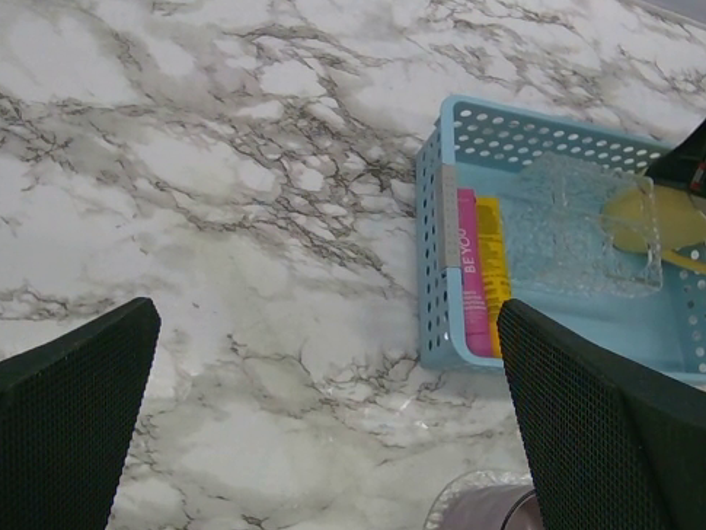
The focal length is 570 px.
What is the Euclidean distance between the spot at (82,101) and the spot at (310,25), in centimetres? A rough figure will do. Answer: 22 cm
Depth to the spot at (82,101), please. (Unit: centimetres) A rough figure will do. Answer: 43 cm
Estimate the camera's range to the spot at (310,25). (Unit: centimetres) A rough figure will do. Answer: 53 cm
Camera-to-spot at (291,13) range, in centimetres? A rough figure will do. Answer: 52 cm
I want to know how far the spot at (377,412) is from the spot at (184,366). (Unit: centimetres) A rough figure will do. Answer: 14 cm
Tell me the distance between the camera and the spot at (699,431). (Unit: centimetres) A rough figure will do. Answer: 7 cm
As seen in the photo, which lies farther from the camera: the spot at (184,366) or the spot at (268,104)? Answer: The spot at (268,104)
